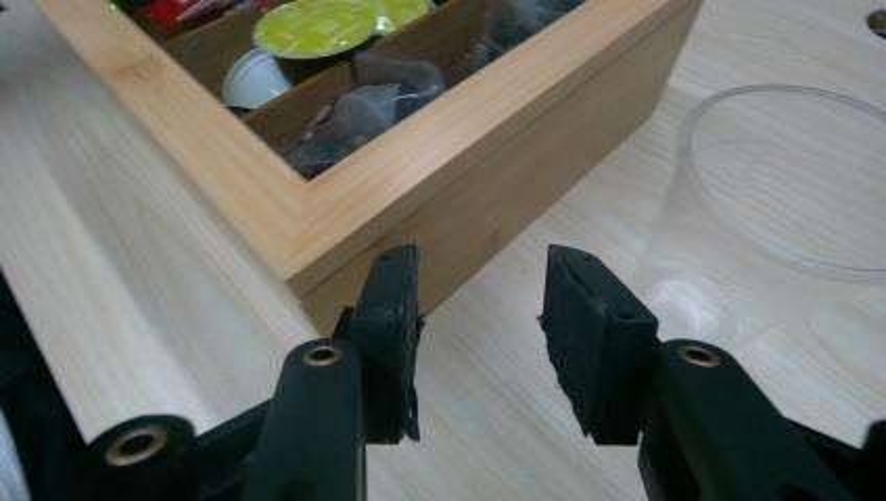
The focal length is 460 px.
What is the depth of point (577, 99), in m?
0.179
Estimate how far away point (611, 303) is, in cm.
7.5
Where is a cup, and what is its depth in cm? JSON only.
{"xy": [767, 247], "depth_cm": 11.2}
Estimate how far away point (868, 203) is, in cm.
13.8
